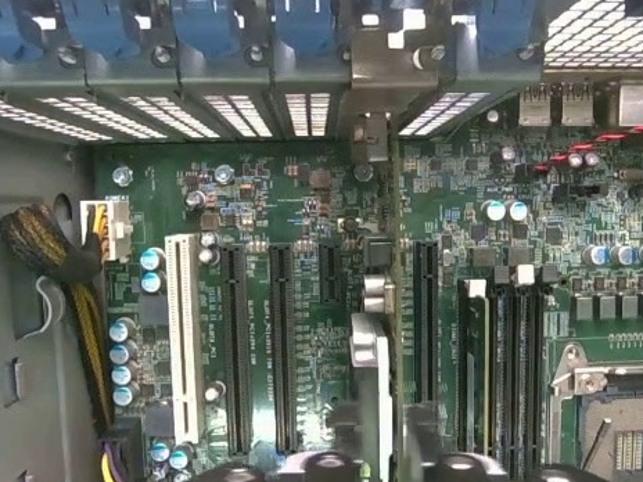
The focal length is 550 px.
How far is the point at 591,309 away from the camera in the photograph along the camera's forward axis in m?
0.228

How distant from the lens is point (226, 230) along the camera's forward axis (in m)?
0.232

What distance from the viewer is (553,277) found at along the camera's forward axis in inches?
8.53

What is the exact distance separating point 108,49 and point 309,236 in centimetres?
13.0

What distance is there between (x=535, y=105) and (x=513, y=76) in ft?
0.334

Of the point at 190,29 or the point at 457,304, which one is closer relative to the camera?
the point at 190,29

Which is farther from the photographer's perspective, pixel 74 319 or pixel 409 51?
pixel 74 319

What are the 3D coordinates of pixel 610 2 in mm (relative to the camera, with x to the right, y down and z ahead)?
(70, -58, 129)

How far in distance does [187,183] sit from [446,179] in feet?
0.358

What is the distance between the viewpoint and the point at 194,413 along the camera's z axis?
22.4cm

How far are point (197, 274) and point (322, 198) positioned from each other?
0.061 m

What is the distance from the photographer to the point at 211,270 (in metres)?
0.232

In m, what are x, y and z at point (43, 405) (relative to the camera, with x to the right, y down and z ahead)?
(-0.098, 0.058, 0.196)

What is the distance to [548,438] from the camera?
0.237m

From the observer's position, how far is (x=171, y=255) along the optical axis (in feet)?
0.723

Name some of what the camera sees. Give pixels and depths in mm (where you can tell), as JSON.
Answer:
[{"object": "motherboard", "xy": [534, 276], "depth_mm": 220}, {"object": "gpu", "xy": [374, 400]}]

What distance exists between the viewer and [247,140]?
0.737 ft

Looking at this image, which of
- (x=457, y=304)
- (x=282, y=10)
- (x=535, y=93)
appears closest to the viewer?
(x=282, y=10)
